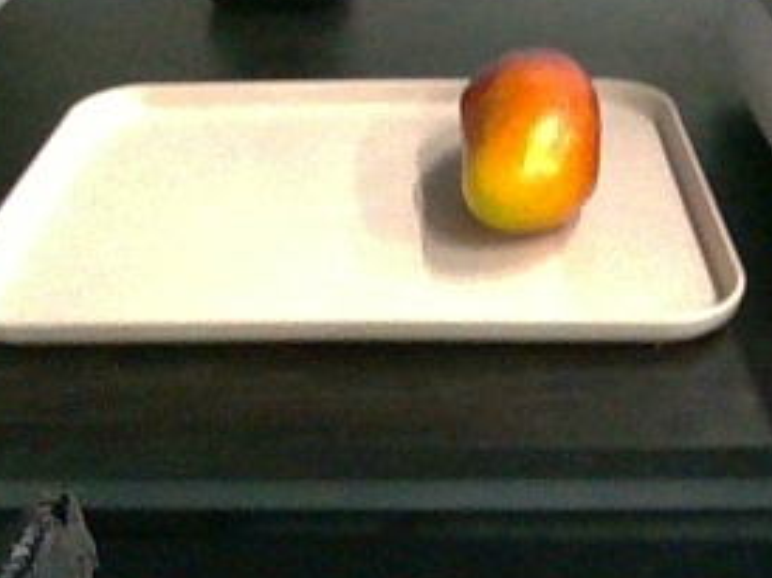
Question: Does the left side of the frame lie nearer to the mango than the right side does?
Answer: No.

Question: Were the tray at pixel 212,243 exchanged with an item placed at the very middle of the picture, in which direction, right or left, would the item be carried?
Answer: Left.

